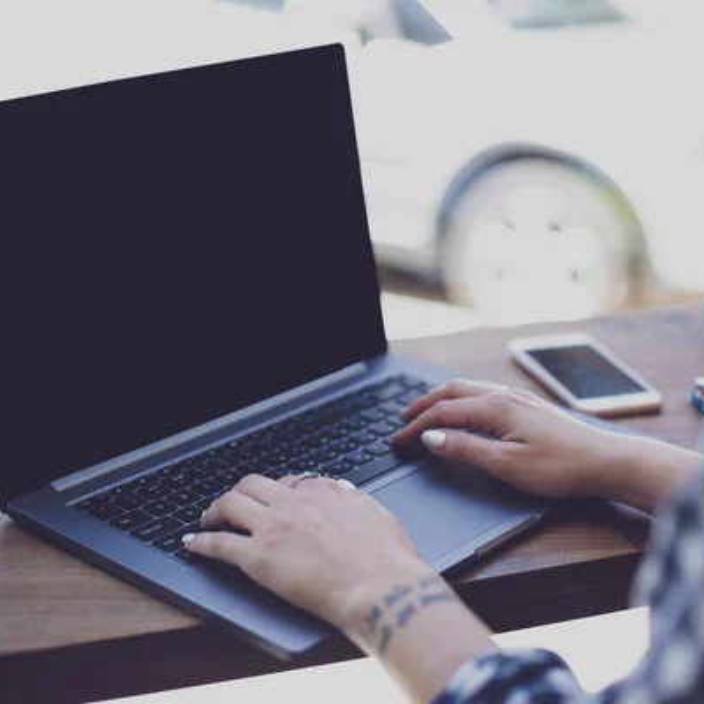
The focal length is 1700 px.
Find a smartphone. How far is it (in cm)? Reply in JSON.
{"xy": [585, 375], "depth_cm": 130.2}
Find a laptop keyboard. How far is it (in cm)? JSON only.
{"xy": [268, 454], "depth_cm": 116.2}
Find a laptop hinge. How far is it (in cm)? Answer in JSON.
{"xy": [206, 430], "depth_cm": 119.8}
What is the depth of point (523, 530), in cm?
109.4
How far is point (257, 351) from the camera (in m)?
1.226
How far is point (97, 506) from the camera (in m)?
1.097
